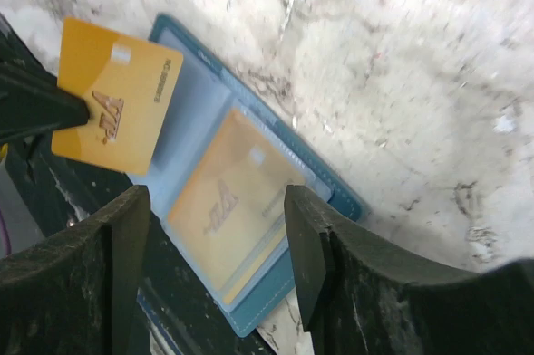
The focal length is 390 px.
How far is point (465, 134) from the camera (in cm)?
14.0
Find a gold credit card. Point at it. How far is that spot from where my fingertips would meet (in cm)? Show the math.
Where the fingertips would meet: pixel (217, 193), depth ~ 14.9 cm
Gold credit card: pixel (119, 70), depth ~ 18.2 cm
Forward = object depth - fingertip depth = 18.2 - 14.9 = 3.3 cm
Right of the fingertips ~ -4.7 cm
Down from the fingertips ~ -5.3 cm
Straight-line distance = sqrt(forward**2 + right**2 + down**2) = sqrt(3.3**2 + (-4.7)**2 + (-5.3)**2) = 7.8 cm
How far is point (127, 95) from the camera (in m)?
0.19
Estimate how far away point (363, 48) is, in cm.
16.2
